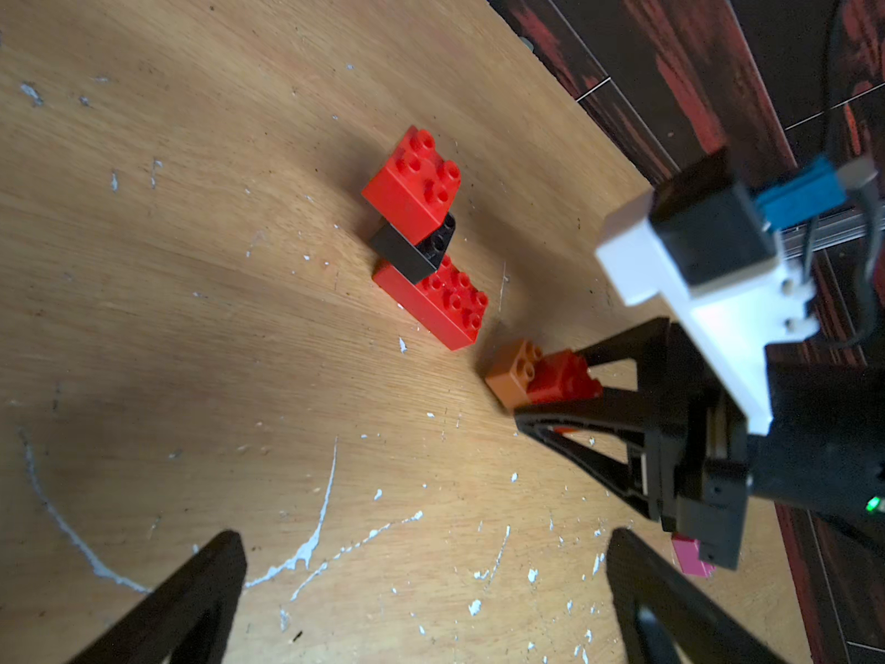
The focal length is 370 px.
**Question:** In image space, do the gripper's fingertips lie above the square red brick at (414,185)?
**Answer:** No.

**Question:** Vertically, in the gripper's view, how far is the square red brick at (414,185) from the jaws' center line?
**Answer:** 7.1 centimetres up.

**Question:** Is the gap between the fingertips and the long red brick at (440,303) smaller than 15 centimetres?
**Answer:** Yes.

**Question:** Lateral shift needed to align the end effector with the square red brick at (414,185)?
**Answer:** Approximately 0.1 centimetres to the left.

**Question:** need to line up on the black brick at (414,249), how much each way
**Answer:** Translate 0.1 centimetres to the left and 4.4 centimetres up.

